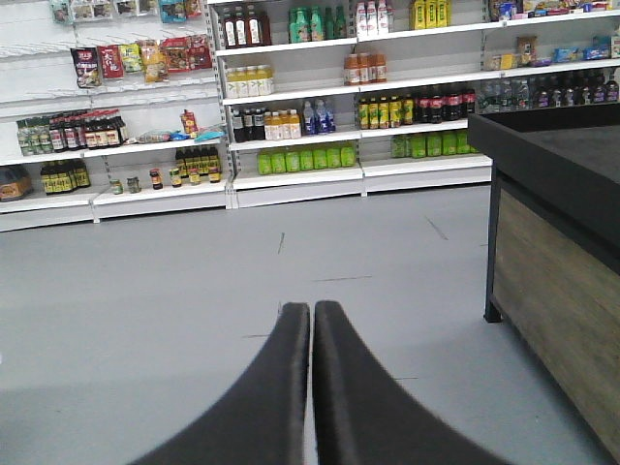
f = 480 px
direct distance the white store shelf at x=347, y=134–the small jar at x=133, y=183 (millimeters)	1467
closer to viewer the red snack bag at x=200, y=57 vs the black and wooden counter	black and wooden counter
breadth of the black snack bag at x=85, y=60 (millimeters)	151
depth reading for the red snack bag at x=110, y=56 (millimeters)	3204
